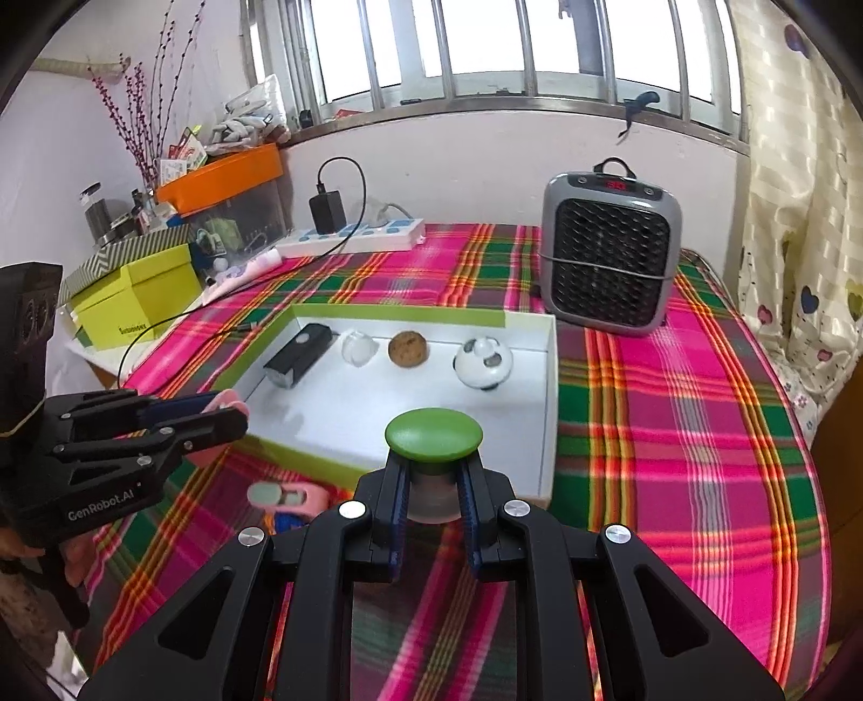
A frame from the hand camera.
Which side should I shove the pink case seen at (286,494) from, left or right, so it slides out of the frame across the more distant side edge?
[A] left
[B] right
[A]
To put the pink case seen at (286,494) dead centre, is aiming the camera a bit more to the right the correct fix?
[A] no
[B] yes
[A]
